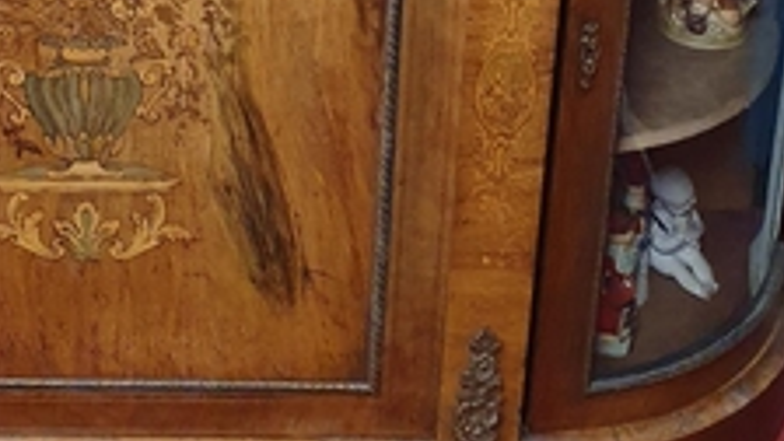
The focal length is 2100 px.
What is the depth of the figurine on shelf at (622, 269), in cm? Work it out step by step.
Edges: (638, 153), (614, 360)
Actual size ≈ 22.7 cm
Apparent size = √((638 − 614)² + (360 − 153)²) = 208 px
Depth = focal length × actual size / apparent size = 2100 × 22.7 / 208 = 229.2 cm
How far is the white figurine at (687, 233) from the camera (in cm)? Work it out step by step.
Edges: (669, 166), (702, 300)
Actual size ≈ 15.6 cm
Apparent size = √((702 − 669)² + (300 − 166)²) = 138 px
Depth = focal length × actual size / apparent size = 2100 × 15.6 / 138 = 237.4 cm
